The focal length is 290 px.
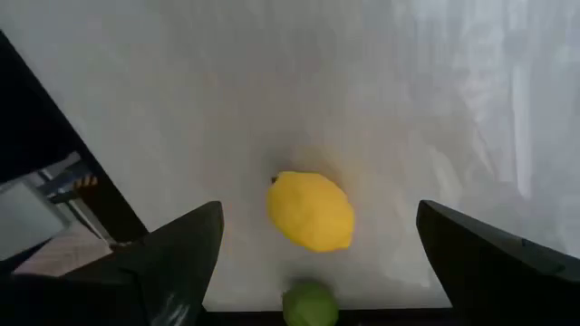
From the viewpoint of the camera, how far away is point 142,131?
0.255 meters

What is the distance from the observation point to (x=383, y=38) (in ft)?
0.578

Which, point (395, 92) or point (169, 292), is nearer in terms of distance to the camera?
point (169, 292)

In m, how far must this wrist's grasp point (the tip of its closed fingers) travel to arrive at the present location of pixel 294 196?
0.087

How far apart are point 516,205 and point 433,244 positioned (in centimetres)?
16.2

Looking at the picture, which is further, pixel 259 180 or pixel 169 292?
pixel 259 180

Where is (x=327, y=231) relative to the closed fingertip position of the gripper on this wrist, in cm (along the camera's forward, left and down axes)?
(9.1, -1.3, 2.7)

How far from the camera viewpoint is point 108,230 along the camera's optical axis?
13.42 inches

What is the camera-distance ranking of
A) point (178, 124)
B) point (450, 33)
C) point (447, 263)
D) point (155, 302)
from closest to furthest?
point (155, 302)
point (447, 263)
point (450, 33)
point (178, 124)

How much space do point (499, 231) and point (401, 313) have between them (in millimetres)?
251

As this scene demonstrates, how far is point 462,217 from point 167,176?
0.828ft

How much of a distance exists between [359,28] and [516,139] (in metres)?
0.123

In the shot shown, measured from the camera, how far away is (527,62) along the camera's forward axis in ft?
0.541

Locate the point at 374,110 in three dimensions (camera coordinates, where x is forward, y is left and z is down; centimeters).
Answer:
(19.9, -5.5, -3.6)

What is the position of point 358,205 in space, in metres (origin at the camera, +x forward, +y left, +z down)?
(0.240, -0.053, 0.033)

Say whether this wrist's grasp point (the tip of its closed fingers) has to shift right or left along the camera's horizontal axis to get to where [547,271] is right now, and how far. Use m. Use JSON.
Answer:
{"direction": "right", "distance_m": 0.041}

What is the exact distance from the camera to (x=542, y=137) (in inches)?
7.19

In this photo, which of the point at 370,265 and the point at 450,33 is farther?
the point at 370,265

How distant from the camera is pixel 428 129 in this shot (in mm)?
196

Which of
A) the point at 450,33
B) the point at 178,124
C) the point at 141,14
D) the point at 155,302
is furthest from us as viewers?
the point at 178,124

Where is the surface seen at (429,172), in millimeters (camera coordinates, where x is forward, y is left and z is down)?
(212, -98, 6)

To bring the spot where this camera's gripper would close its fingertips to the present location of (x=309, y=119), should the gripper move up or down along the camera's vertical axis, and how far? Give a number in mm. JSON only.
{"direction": "up", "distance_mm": 51}

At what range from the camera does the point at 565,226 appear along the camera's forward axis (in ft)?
0.682

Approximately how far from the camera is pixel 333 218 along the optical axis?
20.0 centimetres

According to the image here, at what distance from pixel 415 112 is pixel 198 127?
0.165 metres

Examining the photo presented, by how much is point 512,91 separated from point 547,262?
15.0 cm

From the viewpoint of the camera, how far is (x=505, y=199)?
0.209m
